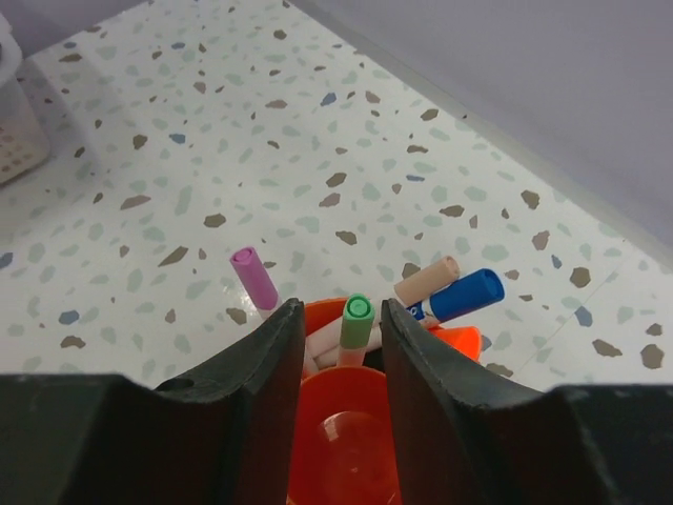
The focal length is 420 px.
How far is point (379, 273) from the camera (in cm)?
32.7
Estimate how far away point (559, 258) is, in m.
0.327
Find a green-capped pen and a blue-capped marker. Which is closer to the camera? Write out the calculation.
Green-capped pen: pixel (359, 310), depth ~ 15.7 cm
Blue-capped marker: pixel (480, 289), depth ~ 17.9 cm
Comparison: 15.7 < 17.9
Closer to the camera: green-capped pen
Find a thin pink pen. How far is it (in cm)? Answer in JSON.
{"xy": [248, 267], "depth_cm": 18.2}
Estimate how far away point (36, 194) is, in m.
0.379
